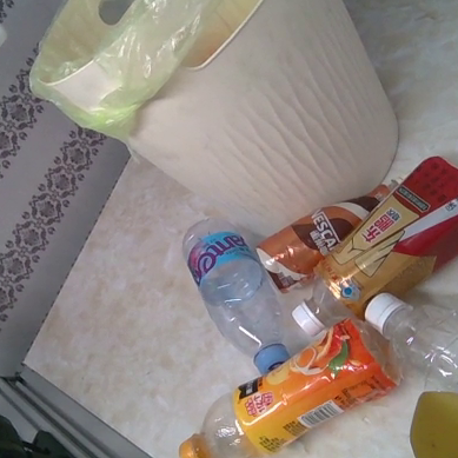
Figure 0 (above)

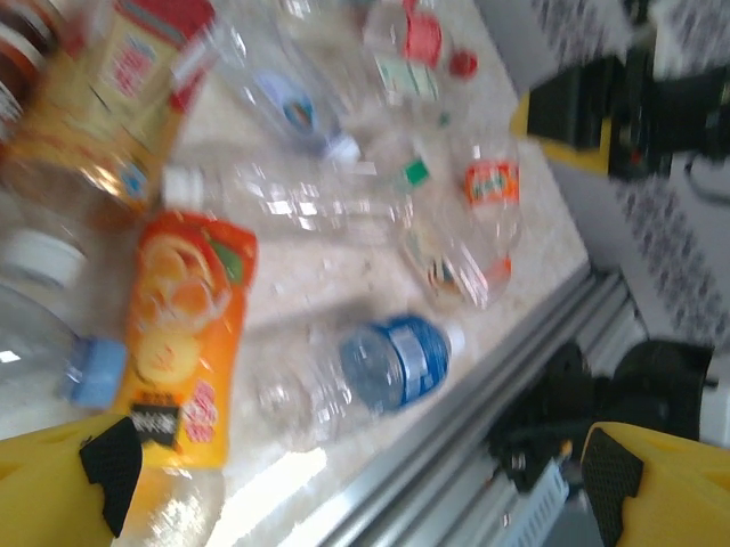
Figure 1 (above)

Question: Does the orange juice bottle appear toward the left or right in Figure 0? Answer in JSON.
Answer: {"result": "right"}

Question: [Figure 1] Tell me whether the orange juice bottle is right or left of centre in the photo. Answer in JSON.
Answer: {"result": "left"}

